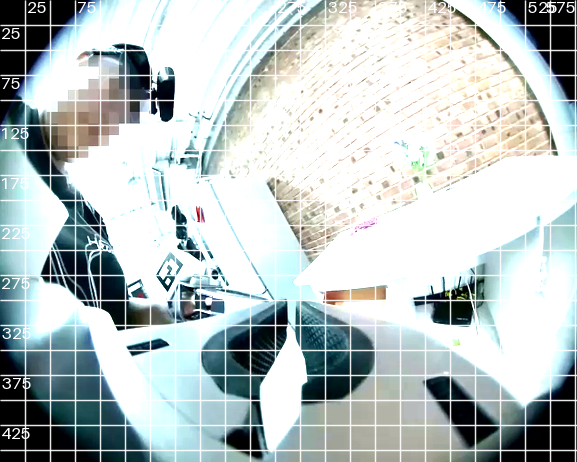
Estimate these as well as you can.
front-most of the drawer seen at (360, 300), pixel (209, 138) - The drawer seen at (360, 300).
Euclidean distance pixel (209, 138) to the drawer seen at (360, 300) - 2.461 meters.
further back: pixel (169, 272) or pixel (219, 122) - Pixel (219, 122).
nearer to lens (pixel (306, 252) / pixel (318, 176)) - Pixel (318, 176).
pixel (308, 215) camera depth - 1.149 meters.
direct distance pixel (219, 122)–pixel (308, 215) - 1.733 meters.
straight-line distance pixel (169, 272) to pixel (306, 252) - 1.197 meters.
